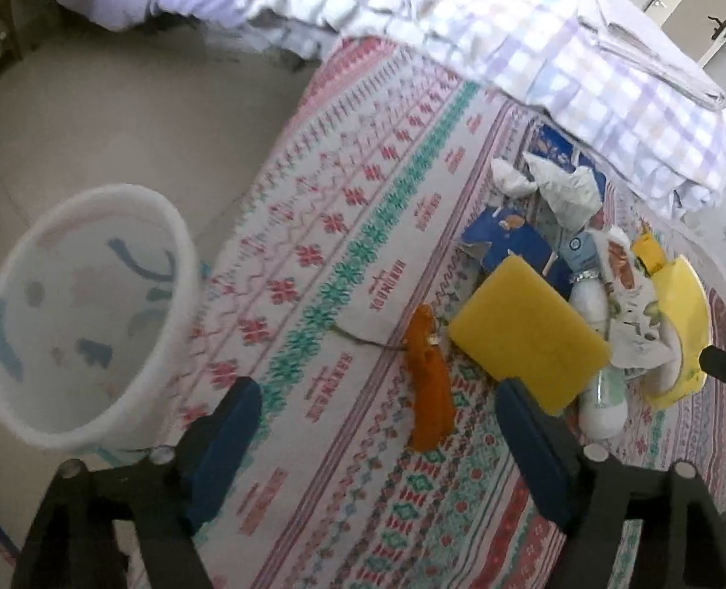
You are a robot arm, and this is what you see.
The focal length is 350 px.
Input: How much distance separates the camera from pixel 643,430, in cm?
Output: About 21.6 cm
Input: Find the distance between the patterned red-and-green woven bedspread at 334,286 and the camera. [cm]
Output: About 20.0 cm
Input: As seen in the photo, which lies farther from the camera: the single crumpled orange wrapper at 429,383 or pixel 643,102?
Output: Pixel 643,102
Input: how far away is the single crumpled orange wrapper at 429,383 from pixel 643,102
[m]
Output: About 0.373 m
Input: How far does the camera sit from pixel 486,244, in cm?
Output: About 21.1 cm
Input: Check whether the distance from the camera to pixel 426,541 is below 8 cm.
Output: Nope
